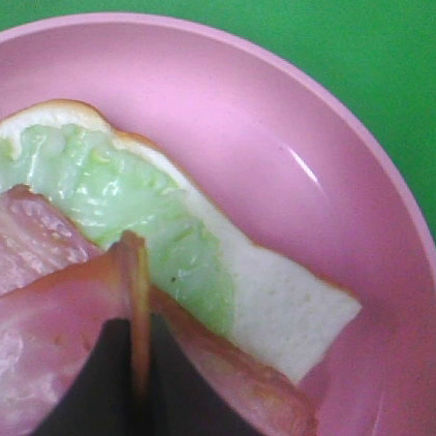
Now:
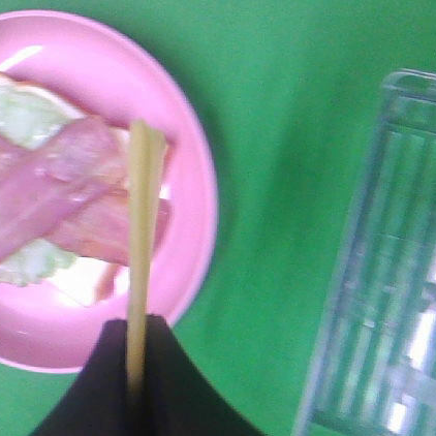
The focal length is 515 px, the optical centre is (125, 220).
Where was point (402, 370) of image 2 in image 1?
out of view
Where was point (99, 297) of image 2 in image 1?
out of view
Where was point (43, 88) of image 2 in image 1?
[158, 154]
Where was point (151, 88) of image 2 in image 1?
[342, 205]
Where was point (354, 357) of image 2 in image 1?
out of view
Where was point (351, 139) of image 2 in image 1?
out of view
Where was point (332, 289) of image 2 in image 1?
out of view
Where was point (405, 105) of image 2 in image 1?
out of view
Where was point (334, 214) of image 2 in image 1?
out of view
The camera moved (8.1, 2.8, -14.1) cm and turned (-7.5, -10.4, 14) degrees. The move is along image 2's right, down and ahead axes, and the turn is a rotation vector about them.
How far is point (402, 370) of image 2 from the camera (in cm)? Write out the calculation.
Match in image 1: out of view, so can't triangulate
Depth by eye ≈ 28.4 cm
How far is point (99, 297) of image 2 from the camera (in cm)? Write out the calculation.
Match in image 1: out of view, so can't triangulate
Depth by eye ≈ 30.3 cm
